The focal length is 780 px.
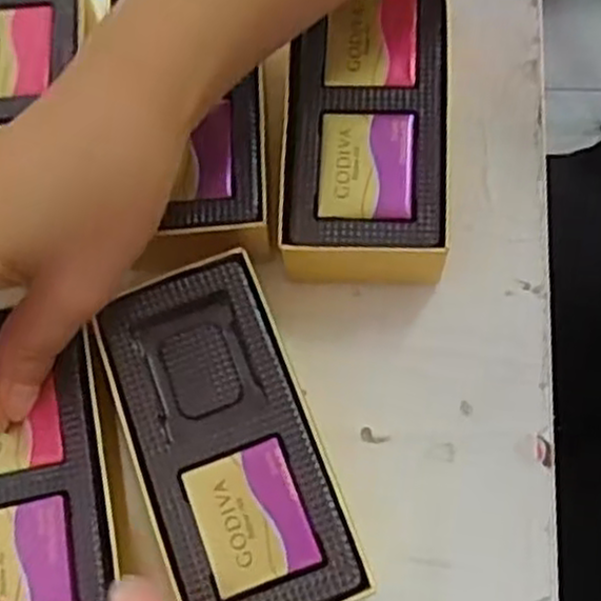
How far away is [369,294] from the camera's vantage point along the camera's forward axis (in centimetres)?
28.4

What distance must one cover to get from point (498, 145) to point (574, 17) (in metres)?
0.984

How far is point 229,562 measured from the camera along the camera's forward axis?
0.738 ft

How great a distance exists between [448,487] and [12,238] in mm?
157

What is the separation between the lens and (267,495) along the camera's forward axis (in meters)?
0.231

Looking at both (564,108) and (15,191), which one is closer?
(15,191)

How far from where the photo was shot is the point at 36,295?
0.719 ft

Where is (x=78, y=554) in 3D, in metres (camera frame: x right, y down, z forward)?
(-0.066, 0.075, 0.227)

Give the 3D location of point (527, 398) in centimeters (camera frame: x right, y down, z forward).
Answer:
(7.7, 3.3, 26.8)

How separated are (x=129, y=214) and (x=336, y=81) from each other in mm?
100

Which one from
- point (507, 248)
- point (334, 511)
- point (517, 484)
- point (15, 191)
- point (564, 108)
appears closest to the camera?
point (15, 191)

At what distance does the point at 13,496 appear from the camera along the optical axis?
235mm

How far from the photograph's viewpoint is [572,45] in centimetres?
117.1

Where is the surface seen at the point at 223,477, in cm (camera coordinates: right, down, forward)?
(-2.3, 5.3, 23.4)

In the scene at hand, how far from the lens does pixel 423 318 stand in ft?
0.920

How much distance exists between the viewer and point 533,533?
0.253m

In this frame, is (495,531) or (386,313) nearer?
(495,531)

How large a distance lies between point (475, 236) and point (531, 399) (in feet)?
0.204

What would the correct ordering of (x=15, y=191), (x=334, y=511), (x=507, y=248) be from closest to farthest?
(x=15, y=191)
(x=334, y=511)
(x=507, y=248)

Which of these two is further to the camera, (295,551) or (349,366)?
(349,366)

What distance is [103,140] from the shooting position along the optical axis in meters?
0.214

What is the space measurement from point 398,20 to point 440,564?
18.8cm

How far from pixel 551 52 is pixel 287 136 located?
103.0cm
